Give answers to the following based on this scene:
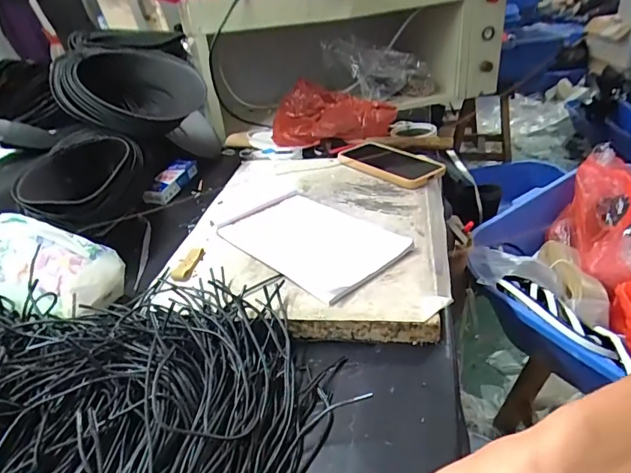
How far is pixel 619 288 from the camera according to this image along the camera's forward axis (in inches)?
24.97

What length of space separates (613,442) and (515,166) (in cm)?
188.2

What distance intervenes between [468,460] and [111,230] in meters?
0.56

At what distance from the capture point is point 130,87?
2.816 ft

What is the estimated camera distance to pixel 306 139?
85.0cm

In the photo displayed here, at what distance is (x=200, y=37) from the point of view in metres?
0.87

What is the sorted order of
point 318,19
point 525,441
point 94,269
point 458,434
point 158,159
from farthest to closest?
point 318,19 → point 158,159 → point 94,269 → point 458,434 → point 525,441

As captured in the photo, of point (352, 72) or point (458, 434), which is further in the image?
point (352, 72)

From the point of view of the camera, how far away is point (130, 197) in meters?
0.71

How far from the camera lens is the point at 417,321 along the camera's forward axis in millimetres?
407

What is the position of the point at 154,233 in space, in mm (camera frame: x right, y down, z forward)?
(-230, -5, 657)

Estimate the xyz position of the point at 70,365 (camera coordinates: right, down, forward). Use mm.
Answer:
(-188, 99, 353)

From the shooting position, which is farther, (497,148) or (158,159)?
(497,148)

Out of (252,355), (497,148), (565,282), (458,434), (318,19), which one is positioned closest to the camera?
(458,434)

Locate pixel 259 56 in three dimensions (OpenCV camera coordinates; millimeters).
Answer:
(-130, -420, 1072)

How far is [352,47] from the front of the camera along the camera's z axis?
1011 mm

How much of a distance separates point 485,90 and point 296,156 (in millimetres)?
595

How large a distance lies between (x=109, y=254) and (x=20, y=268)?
81 mm

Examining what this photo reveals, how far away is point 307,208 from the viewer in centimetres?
60.1

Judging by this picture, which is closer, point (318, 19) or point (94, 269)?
point (94, 269)

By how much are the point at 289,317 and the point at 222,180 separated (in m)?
0.43

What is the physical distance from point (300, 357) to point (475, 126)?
262.2 centimetres

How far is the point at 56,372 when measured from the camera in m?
0.34
